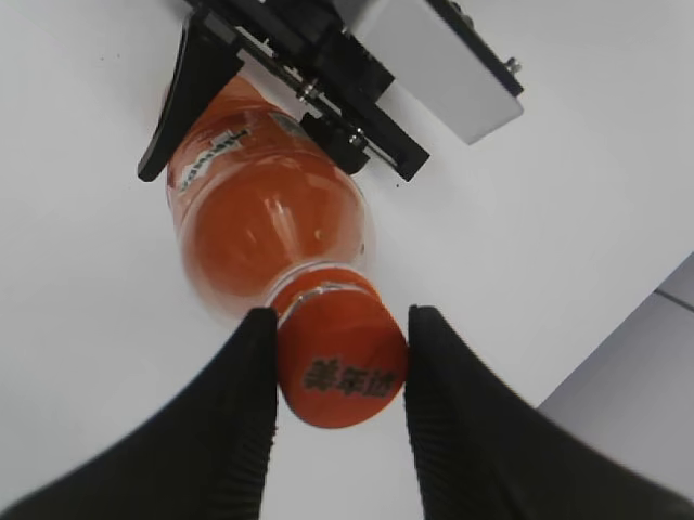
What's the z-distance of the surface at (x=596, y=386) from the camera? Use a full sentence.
From where the picture was taken, the surface at (x=596, y=386) is about 0.546 m away.
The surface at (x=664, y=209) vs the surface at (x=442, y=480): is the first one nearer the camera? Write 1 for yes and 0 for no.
0
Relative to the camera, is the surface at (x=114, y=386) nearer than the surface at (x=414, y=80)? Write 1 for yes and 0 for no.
0
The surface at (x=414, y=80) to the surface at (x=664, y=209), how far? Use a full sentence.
A straight line from the surface at (x=414, y=80) to the surface at (x=664, y=209) would be 0.399 m long.
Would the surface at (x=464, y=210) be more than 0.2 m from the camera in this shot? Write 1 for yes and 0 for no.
1
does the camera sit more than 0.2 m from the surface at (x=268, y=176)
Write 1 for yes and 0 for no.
0
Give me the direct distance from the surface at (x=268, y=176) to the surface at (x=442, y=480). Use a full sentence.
The vector from the surface at (x=268, y=176) to the surface at (x=442, y=480) has a length of 0.091 m.
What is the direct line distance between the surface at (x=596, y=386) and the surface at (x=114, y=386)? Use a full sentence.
A straight line from the surface at (x=596, y=386) to the surface at (x=114, y=386) would be 0.454 m long.
